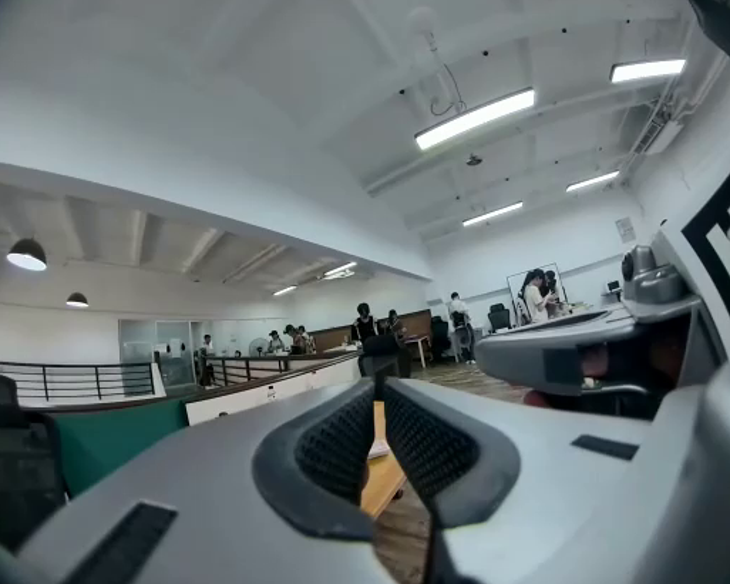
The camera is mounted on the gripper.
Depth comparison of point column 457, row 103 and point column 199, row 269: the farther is point column 199, row 269.
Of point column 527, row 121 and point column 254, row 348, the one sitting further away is point column 254, row 348.
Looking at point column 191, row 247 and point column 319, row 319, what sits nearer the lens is point column 191, row 247.
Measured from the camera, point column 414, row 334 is 5.24 meters away.
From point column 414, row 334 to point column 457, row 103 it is 4.71 meters.
